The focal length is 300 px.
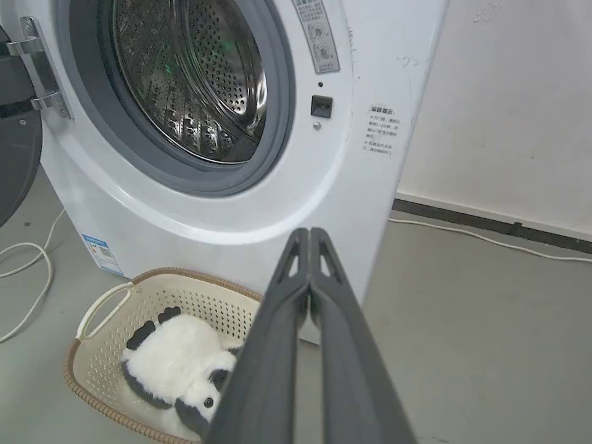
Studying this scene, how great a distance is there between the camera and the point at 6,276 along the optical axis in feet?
2.413

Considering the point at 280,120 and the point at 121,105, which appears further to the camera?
the point at 121,105

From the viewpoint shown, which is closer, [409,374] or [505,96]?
[409,374]

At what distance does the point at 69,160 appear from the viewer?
0.502m

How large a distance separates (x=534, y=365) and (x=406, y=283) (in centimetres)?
29.9

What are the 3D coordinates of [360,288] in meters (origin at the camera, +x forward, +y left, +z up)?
(0.443, -0.095, -0.097)

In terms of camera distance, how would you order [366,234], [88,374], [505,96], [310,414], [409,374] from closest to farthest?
[366,234]
[88,374]
[310,414]
[409,374]
[505,96]

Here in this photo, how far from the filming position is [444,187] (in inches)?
34.14

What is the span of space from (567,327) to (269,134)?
0.790 meters

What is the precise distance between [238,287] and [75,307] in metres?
0.420

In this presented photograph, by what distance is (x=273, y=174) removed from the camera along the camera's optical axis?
0.401 meters

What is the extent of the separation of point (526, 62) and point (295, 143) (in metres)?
0.633

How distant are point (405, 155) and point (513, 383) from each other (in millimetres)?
556

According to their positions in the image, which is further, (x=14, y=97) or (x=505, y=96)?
(x=505, y=96)

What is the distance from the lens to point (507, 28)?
24.18 inches

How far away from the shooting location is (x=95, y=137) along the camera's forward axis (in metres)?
0.480

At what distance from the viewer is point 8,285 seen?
71.6cm

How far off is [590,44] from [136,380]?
105.6 centimetres

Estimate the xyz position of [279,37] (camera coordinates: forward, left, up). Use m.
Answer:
(0.297, 0.017, 0.184)

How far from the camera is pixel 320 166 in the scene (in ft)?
1.201

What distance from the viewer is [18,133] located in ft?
1.386

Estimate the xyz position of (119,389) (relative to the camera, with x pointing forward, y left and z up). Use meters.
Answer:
(0.525, 0.309, -0.293)

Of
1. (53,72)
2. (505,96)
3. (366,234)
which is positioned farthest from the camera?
(505,96)
